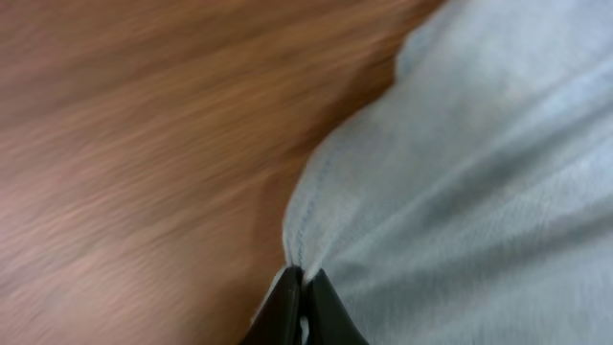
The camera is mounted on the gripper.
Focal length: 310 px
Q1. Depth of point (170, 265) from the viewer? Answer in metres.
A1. In camera coordinates, point (170, 265) has a depth of 0.095 m.

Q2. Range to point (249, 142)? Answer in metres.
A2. Point (249, 142) is at a depth of 0.102 m.

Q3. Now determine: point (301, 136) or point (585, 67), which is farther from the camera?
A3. Of point (301, 136) and point (585, 67), the camera is farther from point (585, 67).

